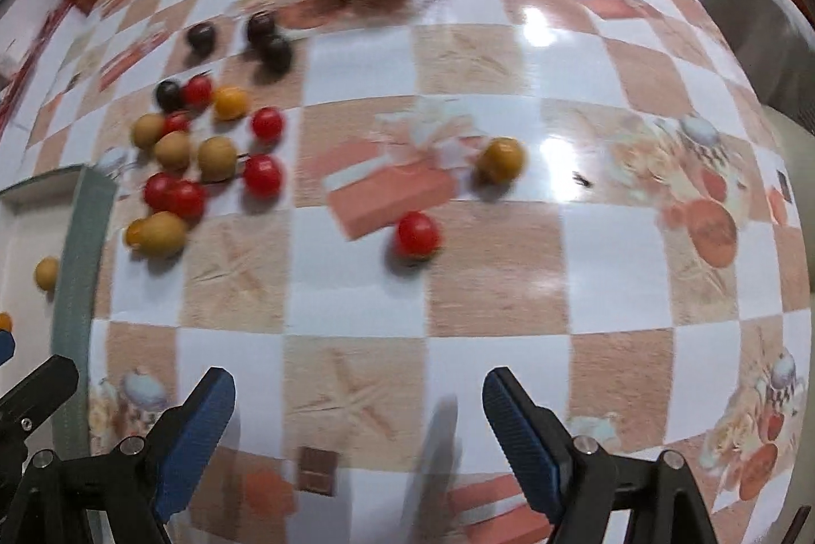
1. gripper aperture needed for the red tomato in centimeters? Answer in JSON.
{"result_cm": 1.9}
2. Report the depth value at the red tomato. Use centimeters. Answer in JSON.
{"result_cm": 14.4}
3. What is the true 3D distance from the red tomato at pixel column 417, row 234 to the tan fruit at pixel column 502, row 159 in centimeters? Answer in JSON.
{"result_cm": 5.2}
